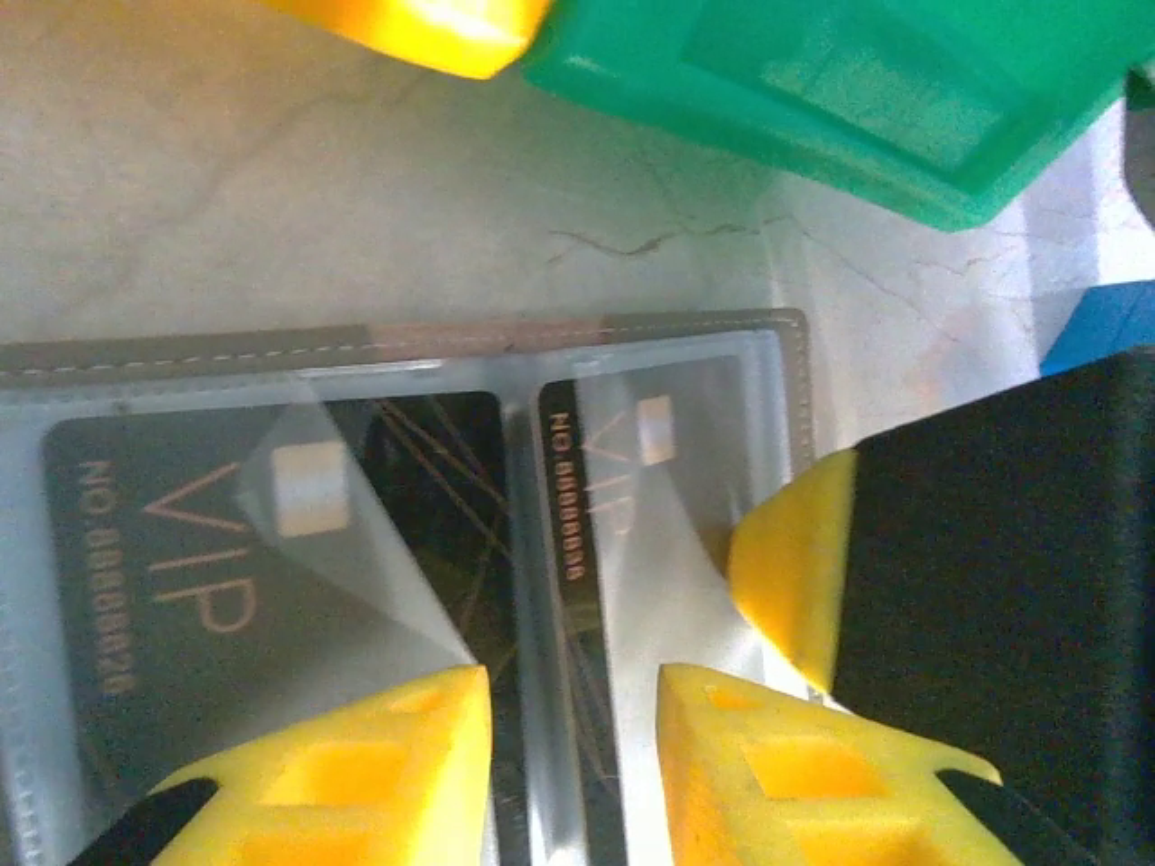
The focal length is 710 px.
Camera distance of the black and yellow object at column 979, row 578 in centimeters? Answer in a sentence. Along the camera's viewing axis, the black and yellow object at column 979, row 578 is 8.7 centimeters out.
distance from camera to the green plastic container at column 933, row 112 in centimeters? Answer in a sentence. The green plastic container at column 933, row 112 appears at a camera distance of 12.2 centimeters.
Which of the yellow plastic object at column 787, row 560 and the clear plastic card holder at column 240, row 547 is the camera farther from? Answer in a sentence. Of the two, the yellow plastic object at column 787, row 560 and the clear plastic card holder at column 240, row 547, the farther is the yellow plastic object.
